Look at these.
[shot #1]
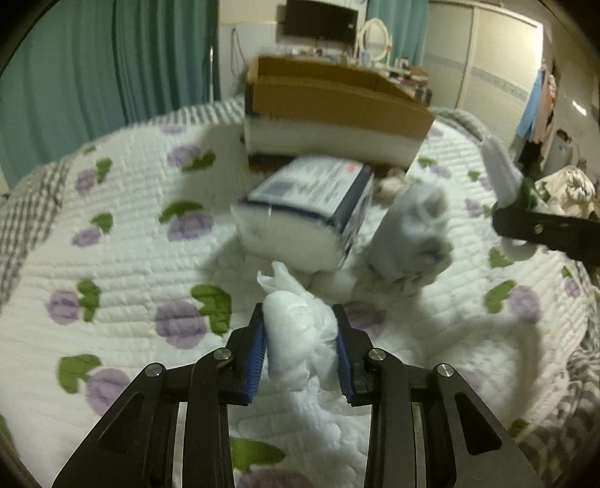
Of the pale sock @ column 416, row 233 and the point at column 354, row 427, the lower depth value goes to the point at column 354, row 427.
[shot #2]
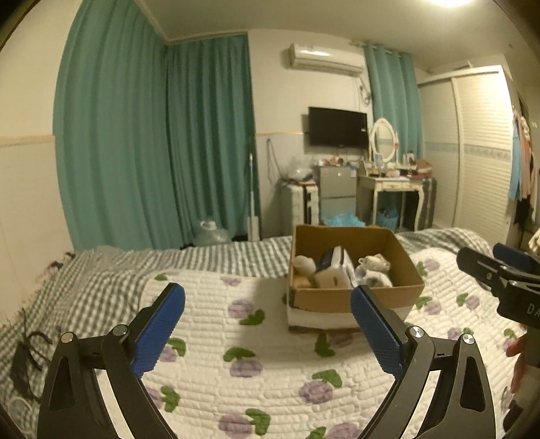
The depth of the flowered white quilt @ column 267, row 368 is 27.2 cm.
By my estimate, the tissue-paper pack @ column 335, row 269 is 29.8 cm from the camera.
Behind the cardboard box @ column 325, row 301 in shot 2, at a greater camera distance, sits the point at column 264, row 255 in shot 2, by 29.5 cm.
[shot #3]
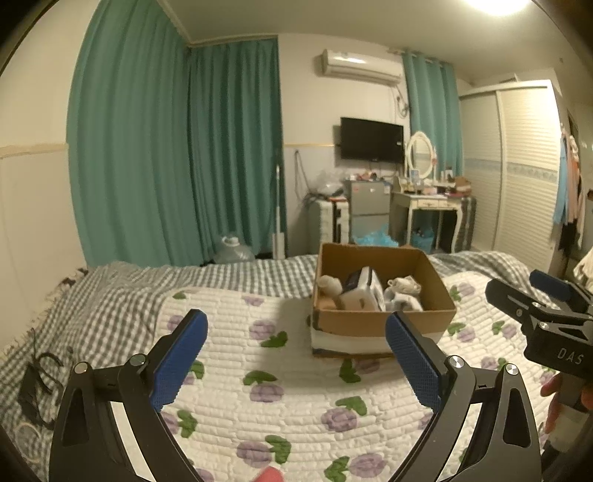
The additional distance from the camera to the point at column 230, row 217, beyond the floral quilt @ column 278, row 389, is 195.7 cm.
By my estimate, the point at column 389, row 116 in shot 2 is 210.9 cm from the camera.
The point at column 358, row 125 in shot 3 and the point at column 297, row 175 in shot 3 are 80.7 cm apart.
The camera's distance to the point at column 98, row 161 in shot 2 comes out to 84.4 cm.
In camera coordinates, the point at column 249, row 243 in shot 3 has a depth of 236.6 cm.
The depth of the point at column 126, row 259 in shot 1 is 18.2 cm.
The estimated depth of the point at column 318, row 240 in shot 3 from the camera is 203.2 cm.
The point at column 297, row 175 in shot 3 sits 216.7 cm from the camera.
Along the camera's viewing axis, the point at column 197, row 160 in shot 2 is 211.8 cm out.
